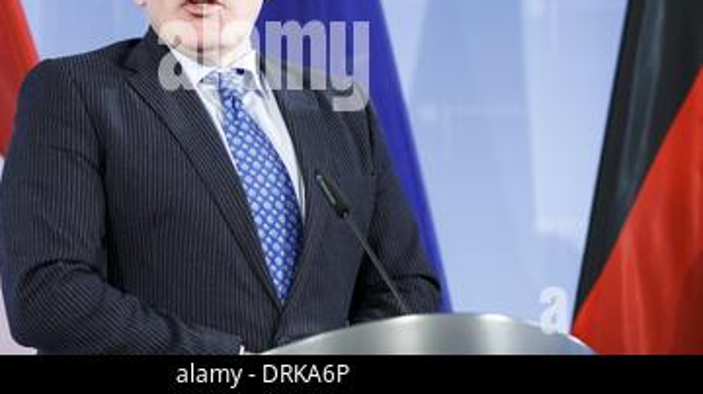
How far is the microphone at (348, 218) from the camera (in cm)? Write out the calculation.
Opposite edges: (319, 173), (408, 314)
Actual size parallel to the image plane: about 16.4 cm
Size in the image = sqrt((408 - 319)^2 + (314 - 173)^2) = 167 px
Focal length: about 2520 px
Depth = focal length * actual size / size in the image = 2520 * 16.4 / 167 = 247.5 cm
